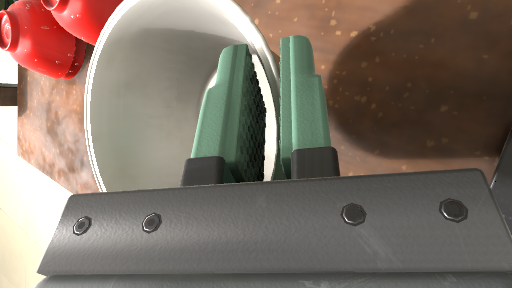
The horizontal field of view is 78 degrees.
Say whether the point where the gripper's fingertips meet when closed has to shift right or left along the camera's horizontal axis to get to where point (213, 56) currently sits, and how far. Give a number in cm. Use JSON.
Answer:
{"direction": "left", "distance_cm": 3.4}

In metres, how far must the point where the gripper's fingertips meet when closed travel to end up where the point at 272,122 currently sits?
0.072

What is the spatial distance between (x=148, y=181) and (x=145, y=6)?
10.0 centimetres

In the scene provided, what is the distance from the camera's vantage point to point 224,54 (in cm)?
11.3

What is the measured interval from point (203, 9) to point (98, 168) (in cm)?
10.8

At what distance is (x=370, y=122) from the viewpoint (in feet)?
0.746

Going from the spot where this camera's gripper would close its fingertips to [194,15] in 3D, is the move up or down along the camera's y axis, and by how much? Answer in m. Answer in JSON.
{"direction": "up", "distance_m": 0.036}

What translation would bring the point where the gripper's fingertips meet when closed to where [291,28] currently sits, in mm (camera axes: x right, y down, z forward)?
(22, -66, 124)

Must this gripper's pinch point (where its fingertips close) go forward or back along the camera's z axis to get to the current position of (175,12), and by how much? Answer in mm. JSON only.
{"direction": "forward", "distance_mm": 25}

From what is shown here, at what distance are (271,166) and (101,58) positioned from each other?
0.116 metres

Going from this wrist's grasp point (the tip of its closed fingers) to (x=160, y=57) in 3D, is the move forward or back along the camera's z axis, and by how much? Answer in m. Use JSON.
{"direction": "forward", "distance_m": 0.059}

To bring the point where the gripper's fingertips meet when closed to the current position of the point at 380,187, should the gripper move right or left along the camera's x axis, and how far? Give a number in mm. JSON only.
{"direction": "right", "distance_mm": 18}

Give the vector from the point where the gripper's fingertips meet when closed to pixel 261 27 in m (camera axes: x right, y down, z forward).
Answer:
(-0.002, -0.072, 0.139)

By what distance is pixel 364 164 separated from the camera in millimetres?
233

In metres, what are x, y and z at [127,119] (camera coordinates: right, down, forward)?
(-0.079, -0.015, 0.194)

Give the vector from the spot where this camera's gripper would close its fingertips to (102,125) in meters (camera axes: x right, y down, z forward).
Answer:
(-0.096, 0.016, 0.055)

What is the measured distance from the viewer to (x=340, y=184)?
0.216 ft

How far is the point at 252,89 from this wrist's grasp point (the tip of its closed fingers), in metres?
0.016

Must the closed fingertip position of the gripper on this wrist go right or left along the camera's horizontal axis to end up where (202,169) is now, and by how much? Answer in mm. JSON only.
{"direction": "left", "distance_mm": 21}

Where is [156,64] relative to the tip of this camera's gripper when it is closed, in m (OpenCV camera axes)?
(-0.067, -0.021, 0.061)
